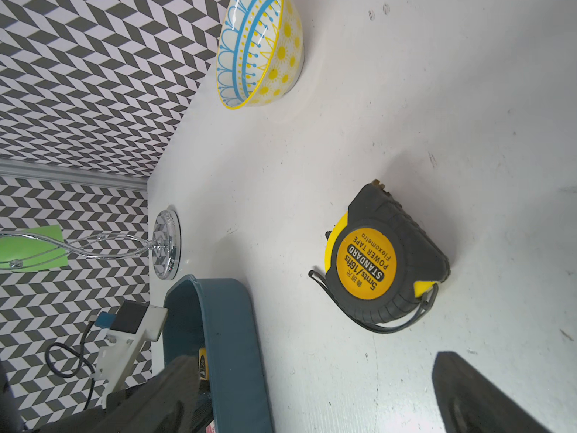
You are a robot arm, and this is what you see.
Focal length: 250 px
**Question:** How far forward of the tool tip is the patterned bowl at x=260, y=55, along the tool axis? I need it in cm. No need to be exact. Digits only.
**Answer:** 26

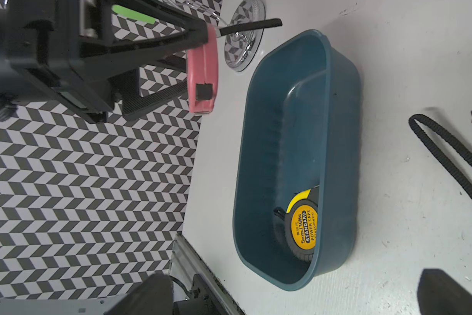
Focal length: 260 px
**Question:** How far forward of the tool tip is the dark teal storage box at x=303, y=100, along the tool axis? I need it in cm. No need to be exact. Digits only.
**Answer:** 26

